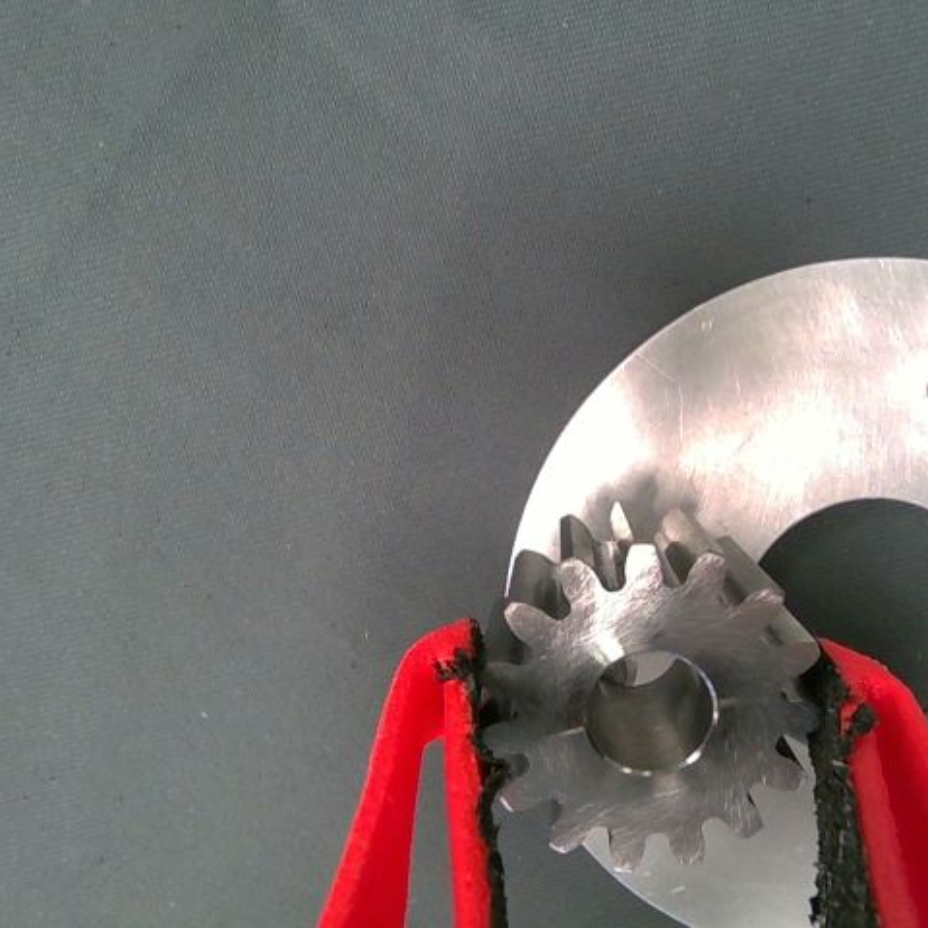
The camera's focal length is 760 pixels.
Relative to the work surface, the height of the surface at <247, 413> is 0 in.
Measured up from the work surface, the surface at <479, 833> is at 3 in.
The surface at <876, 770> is 3 in above the work surface.
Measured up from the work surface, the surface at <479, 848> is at 3 in.
